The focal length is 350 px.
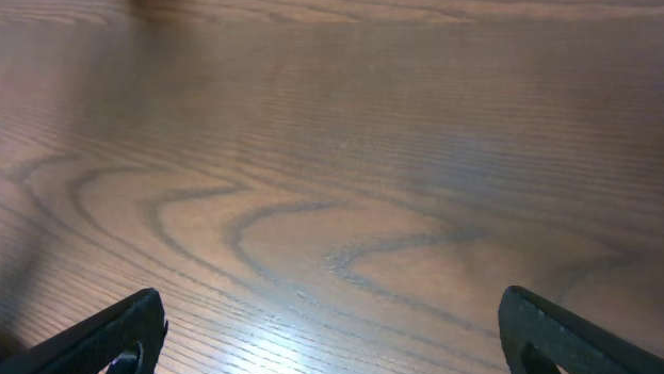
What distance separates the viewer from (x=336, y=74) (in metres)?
0.316

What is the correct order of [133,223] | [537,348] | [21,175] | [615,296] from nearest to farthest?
[537,348] < [615,296] < [133,223] < [21,175]

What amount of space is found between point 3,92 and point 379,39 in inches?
19.66

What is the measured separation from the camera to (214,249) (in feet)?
0.960

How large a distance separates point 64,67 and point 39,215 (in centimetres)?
19.8

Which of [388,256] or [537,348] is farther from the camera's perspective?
[388,256]

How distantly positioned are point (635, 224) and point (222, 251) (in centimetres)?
29.4

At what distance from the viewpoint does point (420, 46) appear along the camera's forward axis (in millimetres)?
302

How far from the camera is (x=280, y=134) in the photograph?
1.021ft

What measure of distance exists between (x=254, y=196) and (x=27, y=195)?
0.932 ft

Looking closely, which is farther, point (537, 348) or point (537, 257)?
point (537, 257)

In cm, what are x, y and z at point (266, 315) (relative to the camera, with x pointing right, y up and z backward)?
(-5.0, -9.9, -26.3)

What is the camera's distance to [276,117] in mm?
318

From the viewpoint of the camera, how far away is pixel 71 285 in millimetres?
321

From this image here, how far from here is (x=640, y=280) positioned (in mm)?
209

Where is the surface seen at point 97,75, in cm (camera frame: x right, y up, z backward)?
(-28.3, 13.5, -40.8)

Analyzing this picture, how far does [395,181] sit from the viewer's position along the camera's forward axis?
269mm

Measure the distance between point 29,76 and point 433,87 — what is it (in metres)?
0.513

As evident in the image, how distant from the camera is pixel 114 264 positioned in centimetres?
31.6

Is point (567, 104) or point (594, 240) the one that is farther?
point (567, 104)

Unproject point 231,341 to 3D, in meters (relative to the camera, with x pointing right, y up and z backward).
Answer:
(-0.077, -0.119, -0.264)

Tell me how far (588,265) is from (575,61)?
152 mm

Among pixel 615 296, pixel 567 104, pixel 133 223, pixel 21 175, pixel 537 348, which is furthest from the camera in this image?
pixel 21 175
